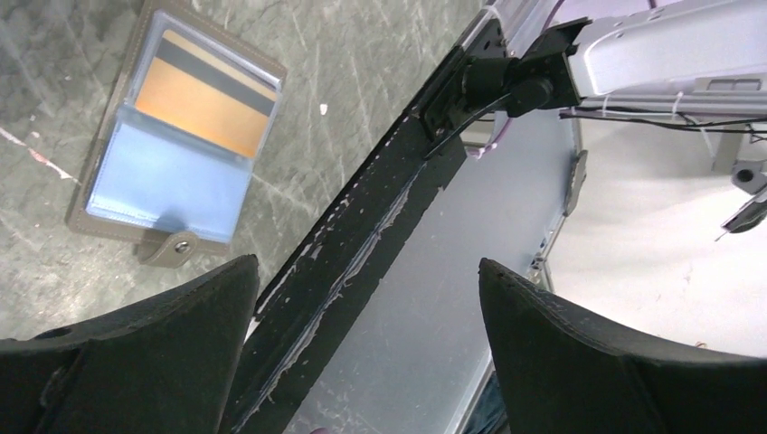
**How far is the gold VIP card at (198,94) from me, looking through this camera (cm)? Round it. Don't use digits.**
twenty-six centimetres

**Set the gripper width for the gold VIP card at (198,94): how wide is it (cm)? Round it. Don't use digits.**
five centimetres

